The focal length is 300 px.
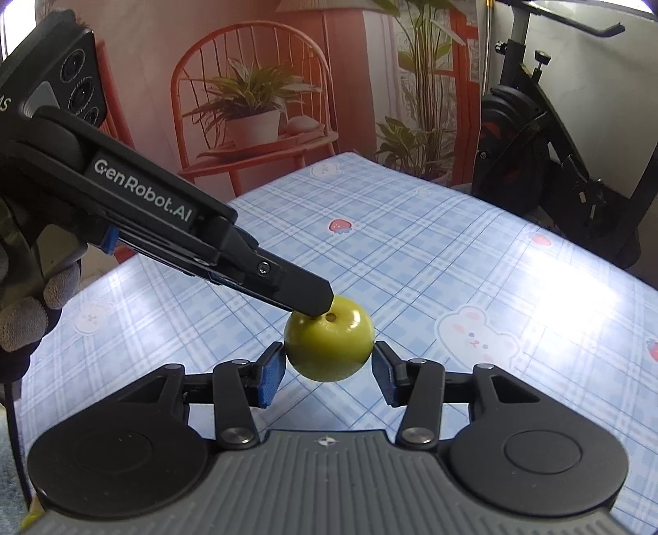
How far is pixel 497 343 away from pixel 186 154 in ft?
2.569

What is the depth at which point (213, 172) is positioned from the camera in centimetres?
75.0

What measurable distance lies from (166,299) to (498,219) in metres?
0.354

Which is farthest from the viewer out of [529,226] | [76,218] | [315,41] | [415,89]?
[415,89]

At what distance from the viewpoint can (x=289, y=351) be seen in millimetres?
128

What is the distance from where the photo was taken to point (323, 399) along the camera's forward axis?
17.5cm

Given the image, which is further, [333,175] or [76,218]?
[333,175]

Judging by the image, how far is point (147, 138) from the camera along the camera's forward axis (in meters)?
0.633

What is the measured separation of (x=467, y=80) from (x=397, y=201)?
73.9cm

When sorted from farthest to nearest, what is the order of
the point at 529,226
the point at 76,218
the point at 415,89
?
the point at 415,89 → the point at 529,226 → the point at 76,218

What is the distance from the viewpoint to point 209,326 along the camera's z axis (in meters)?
0.232

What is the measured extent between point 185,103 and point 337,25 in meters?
0.427

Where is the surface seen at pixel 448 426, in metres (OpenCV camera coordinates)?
(0.067, 0.084, 0.144)

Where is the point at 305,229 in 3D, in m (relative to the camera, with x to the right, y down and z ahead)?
(-0.021, -0.045, 0.324)

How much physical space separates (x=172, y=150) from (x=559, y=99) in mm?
1319

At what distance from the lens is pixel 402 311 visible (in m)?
0.220

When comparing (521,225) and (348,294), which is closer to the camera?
(348,294)

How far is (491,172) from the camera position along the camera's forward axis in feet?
3.162

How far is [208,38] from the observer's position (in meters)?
0.535

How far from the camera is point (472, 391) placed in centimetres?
7.8

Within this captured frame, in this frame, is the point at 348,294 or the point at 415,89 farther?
the point at 415,89

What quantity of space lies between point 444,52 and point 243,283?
3.112 feet

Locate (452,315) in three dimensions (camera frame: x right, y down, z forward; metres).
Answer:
(0.092, 0.031, 0.210)
